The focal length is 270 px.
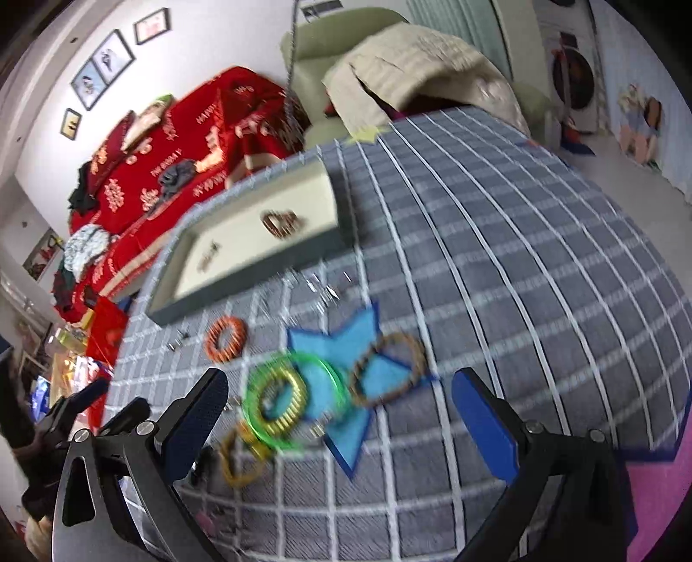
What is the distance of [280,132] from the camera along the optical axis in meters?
0.942

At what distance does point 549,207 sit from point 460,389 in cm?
24.4

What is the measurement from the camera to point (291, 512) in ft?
0.445

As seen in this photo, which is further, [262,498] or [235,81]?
[235,81]

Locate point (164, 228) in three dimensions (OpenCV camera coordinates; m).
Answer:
(-0.908, -0.353, 1.146)

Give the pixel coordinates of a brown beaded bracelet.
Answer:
[390, 370]

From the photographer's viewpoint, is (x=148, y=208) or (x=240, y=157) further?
(x=148, y=208)

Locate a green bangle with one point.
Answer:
[298,359]

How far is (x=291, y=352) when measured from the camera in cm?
21.5

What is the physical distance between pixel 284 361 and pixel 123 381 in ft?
1.003

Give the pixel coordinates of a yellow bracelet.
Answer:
(240, 458)

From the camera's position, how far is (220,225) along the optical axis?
43.7cm

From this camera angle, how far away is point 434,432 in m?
0.143

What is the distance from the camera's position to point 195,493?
6.33 inches

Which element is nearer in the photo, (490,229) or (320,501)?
(320,501)

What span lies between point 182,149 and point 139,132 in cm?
39.7

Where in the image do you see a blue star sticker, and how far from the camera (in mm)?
(347, 433), 163 mm

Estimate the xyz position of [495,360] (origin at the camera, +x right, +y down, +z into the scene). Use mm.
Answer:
(106, 44, 154)

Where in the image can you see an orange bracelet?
[225, 337]

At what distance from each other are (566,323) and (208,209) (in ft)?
2.113

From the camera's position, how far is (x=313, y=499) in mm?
139

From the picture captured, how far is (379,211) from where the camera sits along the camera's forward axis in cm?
29.2
